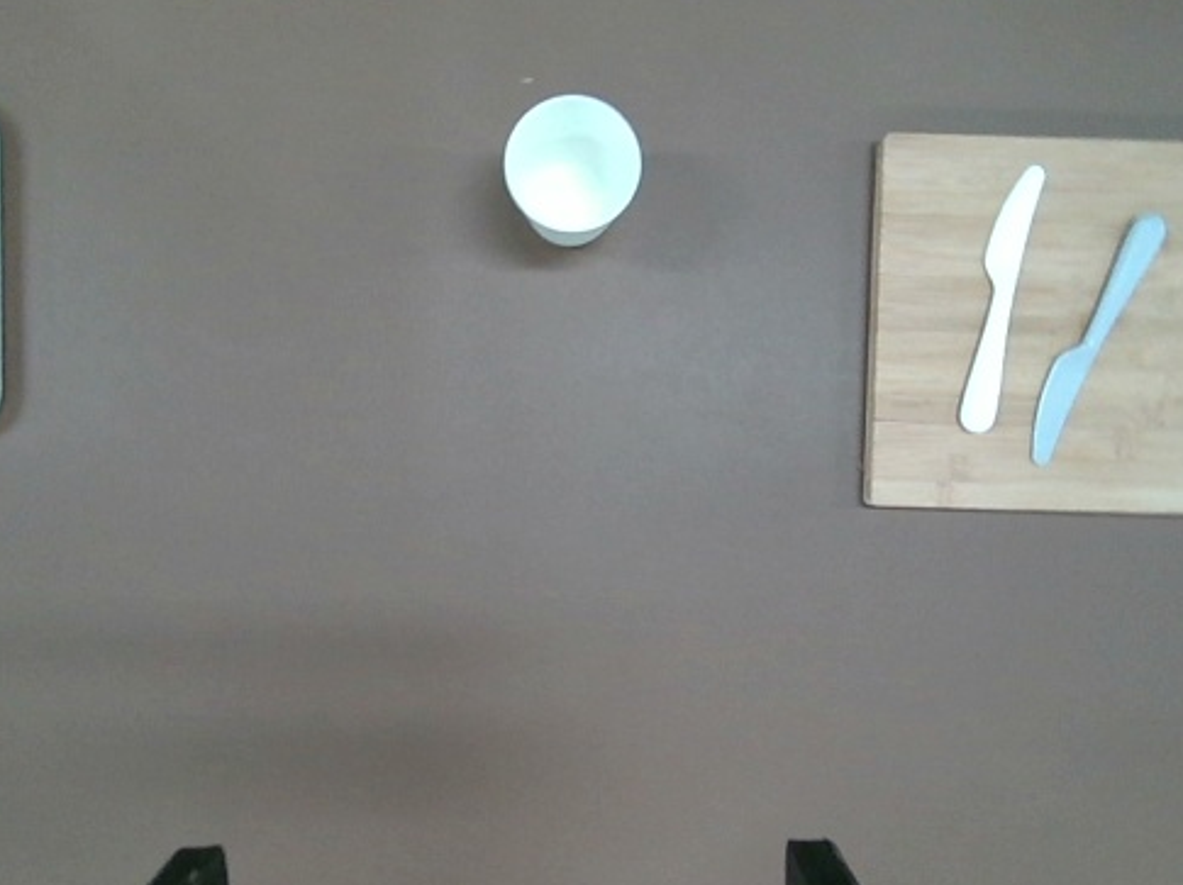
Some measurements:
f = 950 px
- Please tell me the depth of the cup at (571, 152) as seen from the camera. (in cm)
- 54.8 cm from the camera.
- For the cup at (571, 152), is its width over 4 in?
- No
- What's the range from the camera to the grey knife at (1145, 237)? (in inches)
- About 23.5 in from the camera.
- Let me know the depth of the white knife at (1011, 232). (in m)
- 0.600 m or so.
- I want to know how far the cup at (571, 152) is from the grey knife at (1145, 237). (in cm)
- roughly 37.1 cm
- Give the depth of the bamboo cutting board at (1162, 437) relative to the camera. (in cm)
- 60.9 cm, roughly.
